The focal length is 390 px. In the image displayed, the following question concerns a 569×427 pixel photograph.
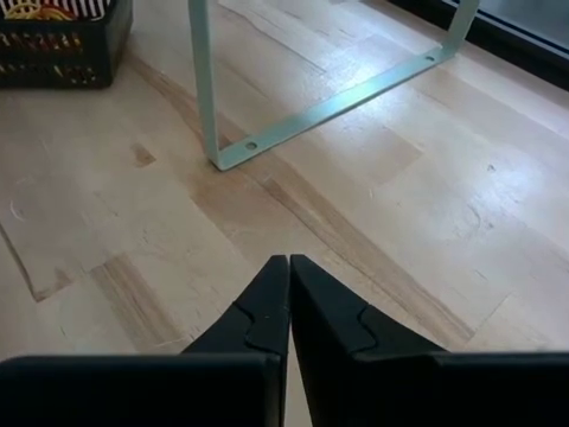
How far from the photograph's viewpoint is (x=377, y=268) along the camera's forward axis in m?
0.19

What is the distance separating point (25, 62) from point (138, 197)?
0.12 m

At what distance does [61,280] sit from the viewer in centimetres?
17.2

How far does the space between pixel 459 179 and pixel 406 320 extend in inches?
3.91

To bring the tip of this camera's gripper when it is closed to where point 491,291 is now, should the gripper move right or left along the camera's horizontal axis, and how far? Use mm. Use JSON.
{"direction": "right", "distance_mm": 95}

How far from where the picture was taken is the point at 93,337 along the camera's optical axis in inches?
6.24

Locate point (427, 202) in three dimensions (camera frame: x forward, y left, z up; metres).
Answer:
(0.219, -0.079, 0.006)

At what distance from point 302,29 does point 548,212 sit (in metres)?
0.23

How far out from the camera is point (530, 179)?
23.6 centimetres

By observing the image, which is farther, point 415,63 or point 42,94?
point 415,63

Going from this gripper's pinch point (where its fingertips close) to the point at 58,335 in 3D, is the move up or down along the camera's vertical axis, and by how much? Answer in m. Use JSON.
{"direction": "down", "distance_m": 0.034}

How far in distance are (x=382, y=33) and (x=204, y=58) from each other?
0.21m

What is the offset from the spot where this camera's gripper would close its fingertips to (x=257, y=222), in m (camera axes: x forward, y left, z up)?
(0.091, 0.018, 0.013)

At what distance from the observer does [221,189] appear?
0.21 meters

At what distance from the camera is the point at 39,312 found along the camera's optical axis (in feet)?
0.53

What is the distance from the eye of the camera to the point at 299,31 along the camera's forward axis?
0.32m

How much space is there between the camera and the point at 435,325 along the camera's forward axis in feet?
0.58

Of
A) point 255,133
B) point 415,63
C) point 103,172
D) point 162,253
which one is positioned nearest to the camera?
point 162,253

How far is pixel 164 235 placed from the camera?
192 millimetres

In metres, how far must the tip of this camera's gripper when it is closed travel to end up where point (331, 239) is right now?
0.09

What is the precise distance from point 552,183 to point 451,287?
10.7 centimetres

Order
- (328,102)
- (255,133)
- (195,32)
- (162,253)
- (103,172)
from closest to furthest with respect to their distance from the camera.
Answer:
(195,32), (162,253), (103,172), (255,133), (328,102)

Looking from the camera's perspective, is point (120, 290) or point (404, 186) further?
point (404, 186)

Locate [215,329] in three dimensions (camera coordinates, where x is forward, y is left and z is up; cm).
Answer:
(6.5, 1.2, -2.0)

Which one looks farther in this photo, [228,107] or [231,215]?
[228,107]

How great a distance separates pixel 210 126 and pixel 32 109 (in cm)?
13.4

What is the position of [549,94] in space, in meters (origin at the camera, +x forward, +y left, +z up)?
(0.289, -0.192, 0.087)
